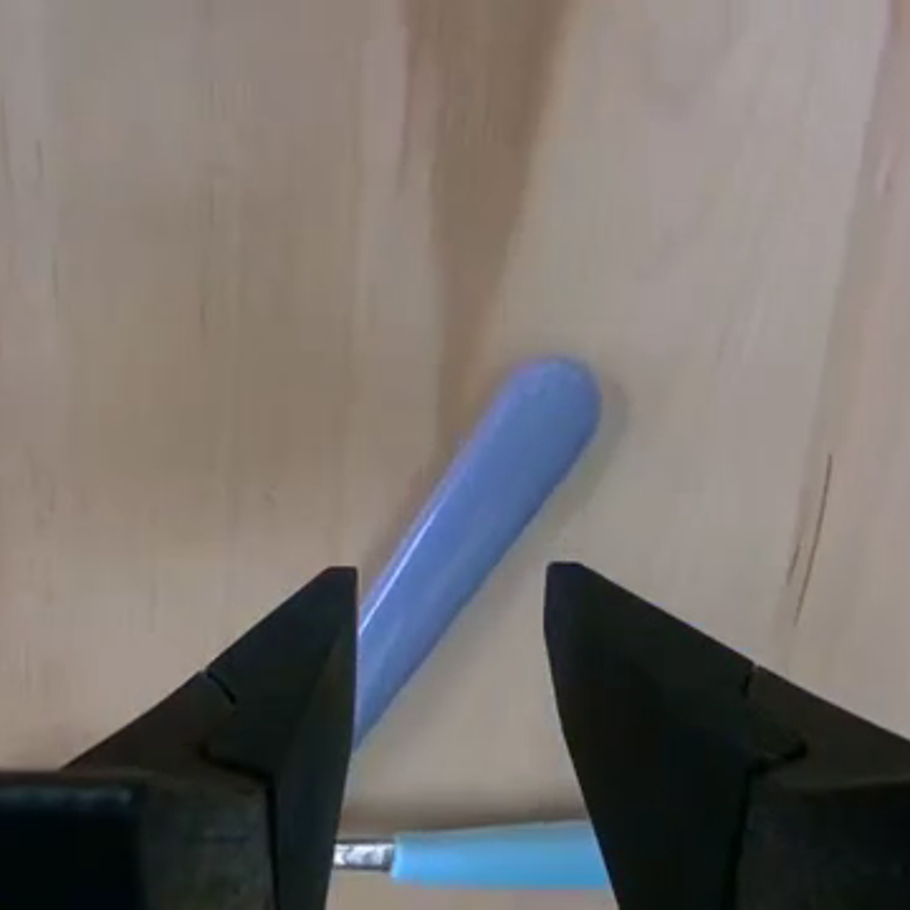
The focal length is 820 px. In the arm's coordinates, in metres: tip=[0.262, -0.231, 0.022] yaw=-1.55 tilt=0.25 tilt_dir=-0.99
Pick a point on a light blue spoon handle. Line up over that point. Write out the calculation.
Light blue spoon handle: pixel (476, 494)
Where the gripper would land: (406, 535)
Offset right in the picture ≈ 0.012 m
Offset up in the picture ≈ 0.007 m
Picture right, in the arm's axes = (cos(yaw), sin(yaw)) = (cos(-1.55), sin(-1.55)) = (0.021, -1.000)
Picture up, in the arm's axes = (-sin(yaw), cos(yaw)) = (1.000, 0.021)
Move = offset right × picture right + offset up × picture up = 0.012 × (0.021, -1.000) + 0.007 × (1.000, 0.021) = (0.007, -0.012) m
Target = tip + move = (0.262, -0.231) + (0.007, -0.012) = (0.269, -0.243) m
Distance to move = √(0.007² + (-0.012)²) = 0.014 m
Lined up before the move (within 0.02 m)? 0.014 < 0.02, so yes
